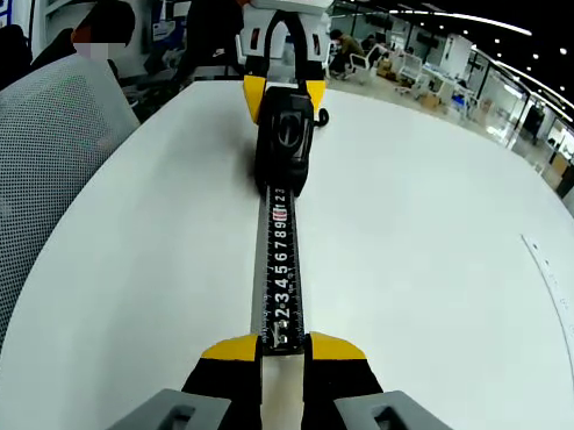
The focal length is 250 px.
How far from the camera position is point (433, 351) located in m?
0.129

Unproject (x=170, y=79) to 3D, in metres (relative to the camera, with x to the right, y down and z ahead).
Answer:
(-0.510, -0.594, 0.873)

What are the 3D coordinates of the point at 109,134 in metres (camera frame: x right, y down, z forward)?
(-0.245, -0.112, 0.264)

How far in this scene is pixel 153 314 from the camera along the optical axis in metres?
0.128

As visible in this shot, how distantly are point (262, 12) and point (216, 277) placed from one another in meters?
0.252

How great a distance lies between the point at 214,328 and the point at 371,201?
181 millimetres

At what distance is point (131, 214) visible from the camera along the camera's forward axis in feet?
0.600

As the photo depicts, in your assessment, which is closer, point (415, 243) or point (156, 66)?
point (415, 243)

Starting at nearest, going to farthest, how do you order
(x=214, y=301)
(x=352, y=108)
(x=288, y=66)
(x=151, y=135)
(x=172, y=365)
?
(x=172, y=365) → (x=214, y=301) → (x=151, y=135) → (x=352, y=108) → (x=288, y=66)

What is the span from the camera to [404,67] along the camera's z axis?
356.5cm

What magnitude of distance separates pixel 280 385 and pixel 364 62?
4.237 m

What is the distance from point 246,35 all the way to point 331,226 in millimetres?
203

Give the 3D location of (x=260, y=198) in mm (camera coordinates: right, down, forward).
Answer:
(-23, -15, 217)

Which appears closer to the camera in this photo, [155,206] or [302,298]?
[302,298]

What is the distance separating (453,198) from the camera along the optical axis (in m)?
0.268

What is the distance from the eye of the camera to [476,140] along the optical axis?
1.705 ft

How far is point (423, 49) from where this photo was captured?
12.699ft

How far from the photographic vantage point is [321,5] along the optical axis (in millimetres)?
183

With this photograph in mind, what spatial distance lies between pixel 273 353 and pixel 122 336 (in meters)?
0.093

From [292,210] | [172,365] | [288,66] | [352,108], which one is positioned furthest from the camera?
[288,66]

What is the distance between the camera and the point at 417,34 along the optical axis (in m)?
3.700

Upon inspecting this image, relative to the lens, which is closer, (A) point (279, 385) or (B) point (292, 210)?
(A) point (279, 385)

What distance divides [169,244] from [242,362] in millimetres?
120
